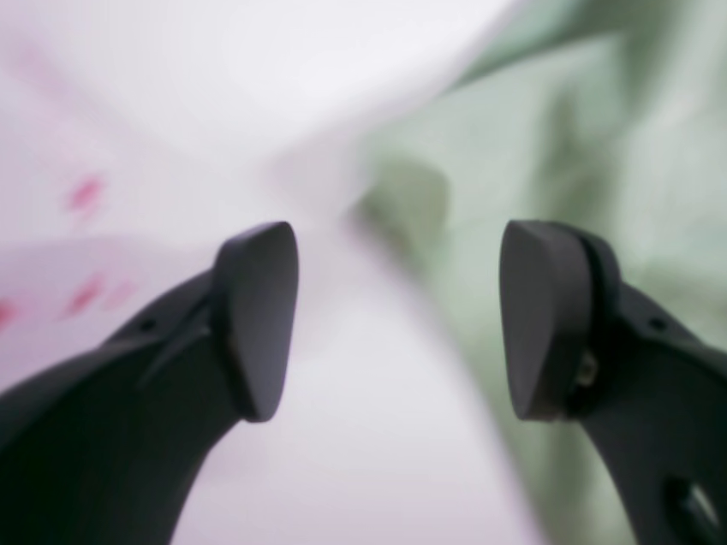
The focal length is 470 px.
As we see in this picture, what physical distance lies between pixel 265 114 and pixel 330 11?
0.138 ft

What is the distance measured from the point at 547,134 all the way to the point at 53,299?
20.0 centimetres

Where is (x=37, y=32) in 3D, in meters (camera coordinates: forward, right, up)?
(0.187, -0.121, 0.090)

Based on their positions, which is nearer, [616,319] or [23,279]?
[616,319]

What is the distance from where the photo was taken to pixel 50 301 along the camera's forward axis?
7.83 inches

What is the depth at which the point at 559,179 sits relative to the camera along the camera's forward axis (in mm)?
156

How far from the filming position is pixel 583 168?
0.154 m

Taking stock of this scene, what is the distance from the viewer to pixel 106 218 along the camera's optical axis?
0.623 feet

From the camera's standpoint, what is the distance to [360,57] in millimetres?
165

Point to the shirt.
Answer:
[712,180]

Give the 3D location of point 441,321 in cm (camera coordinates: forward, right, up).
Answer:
(16.8, 2.9, -1.8)

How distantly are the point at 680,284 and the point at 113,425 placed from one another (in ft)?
0.549

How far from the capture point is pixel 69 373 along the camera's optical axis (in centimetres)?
6.6

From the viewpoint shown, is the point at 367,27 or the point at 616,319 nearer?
the point at 616,319

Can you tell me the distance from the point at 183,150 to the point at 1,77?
3.07 inches

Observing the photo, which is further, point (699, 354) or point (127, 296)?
point (127, 296)

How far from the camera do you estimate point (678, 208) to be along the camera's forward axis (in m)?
0.149

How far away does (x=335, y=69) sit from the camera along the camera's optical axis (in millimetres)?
167
